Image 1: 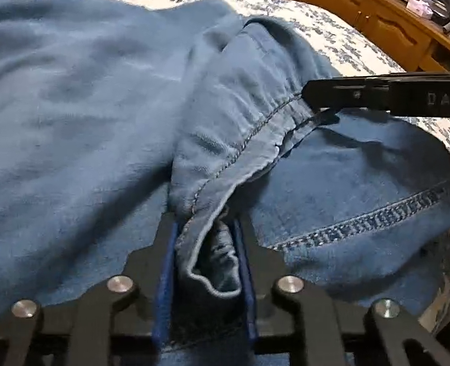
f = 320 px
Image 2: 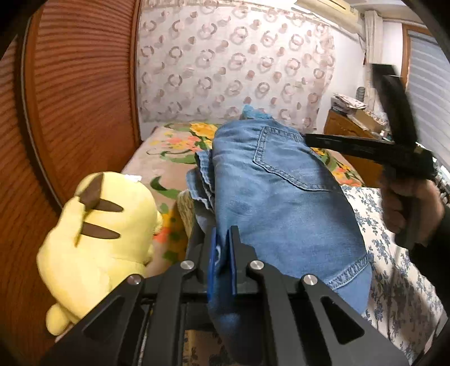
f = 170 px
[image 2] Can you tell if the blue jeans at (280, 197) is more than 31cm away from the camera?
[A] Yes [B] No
B
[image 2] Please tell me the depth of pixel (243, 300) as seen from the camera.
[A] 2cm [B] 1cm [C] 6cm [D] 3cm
C
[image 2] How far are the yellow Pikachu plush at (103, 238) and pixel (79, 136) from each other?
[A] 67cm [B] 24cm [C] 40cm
C
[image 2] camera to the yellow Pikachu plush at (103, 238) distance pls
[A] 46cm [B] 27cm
B
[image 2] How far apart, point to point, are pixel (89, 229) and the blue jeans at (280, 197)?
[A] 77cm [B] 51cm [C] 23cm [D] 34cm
D
